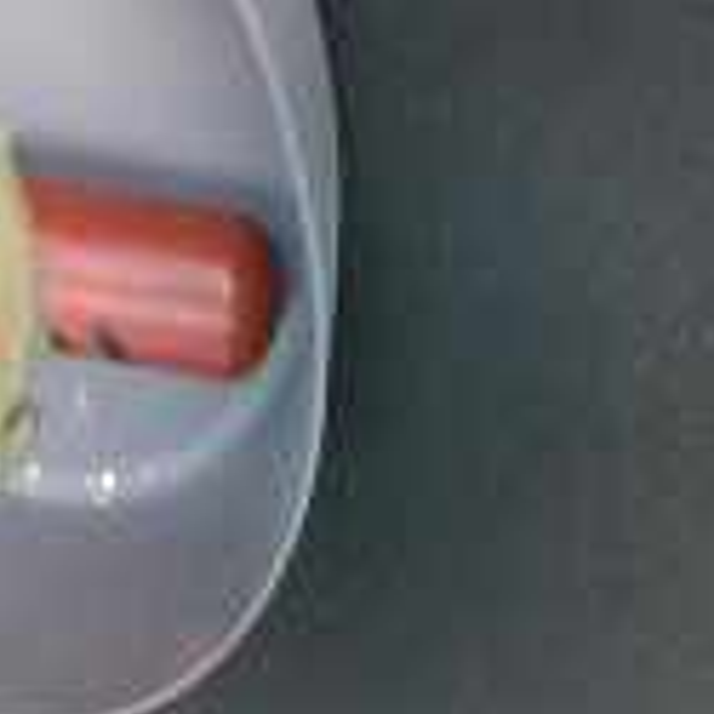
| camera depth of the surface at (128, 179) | 122 millimeters |
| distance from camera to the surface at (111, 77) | 117 millimeters |
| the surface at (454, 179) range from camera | 115 millimeters |
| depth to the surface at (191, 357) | 117 millimeters |
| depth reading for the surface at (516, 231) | 119 millimeters |
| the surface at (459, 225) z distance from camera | 118 millimeters |
